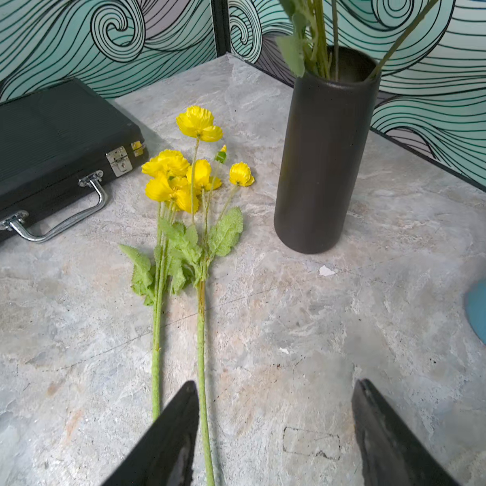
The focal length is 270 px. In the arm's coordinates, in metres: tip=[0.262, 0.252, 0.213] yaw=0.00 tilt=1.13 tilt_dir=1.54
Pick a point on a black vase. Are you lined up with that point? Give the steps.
Black vase: at (326, 159)
Where the gripper would land, going straight down: (256, 442)
Offset right in the picture ~ 0.057 m
Offset up in the picture ~ 0.208 m
Picture right, in the arm's axes = (cos(yaw), sin(yaw)) = (cos(0.00), sin(0.00)) = (1.000, 0.000)
Picture up, in the arm's axes = (-sin(yaw), cos(yaw)) = (0.000, 1.000)
Move = offset right * picture right + offset up * picture up = 0.057 * (1.000, 0.000) + 0.208 * (0.000, 1.000) = (0.057, 0.208) m
Target = tip + move = (0.262, 0.252) + (0.057, 0.208) = (0.319, 0.460) m
Length of the move = sqrt(0.057**2 + 0.208**2) = 0.216 m
Lined up (within 0.02 m)? 0.216 >= 0.02, so no
